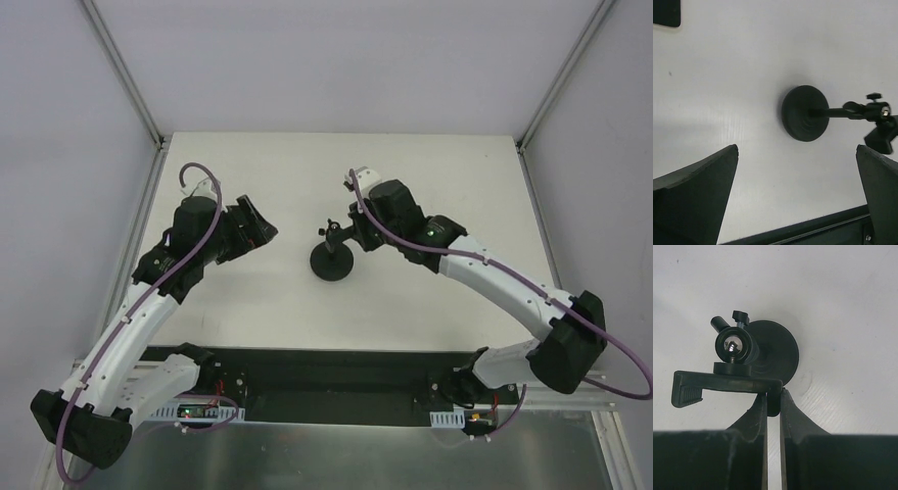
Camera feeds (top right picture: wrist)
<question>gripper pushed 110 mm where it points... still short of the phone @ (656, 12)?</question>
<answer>Yes</answer>
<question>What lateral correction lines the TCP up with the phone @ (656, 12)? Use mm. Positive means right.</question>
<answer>-195</answer>
